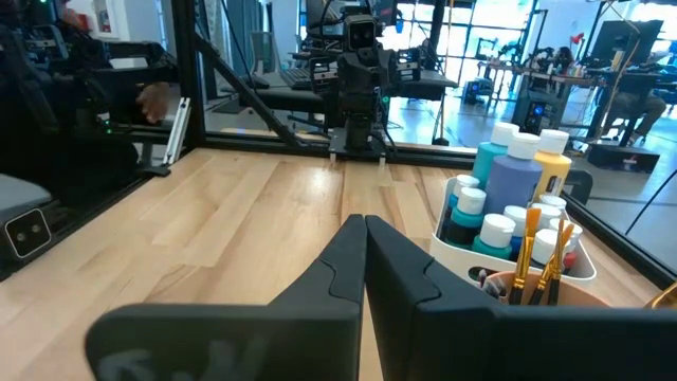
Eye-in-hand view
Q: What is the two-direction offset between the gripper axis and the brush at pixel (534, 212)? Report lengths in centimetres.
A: 9.9 cm to the right; 2.1 cm down.
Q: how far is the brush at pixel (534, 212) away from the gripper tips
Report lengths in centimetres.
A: 12.7 cm.
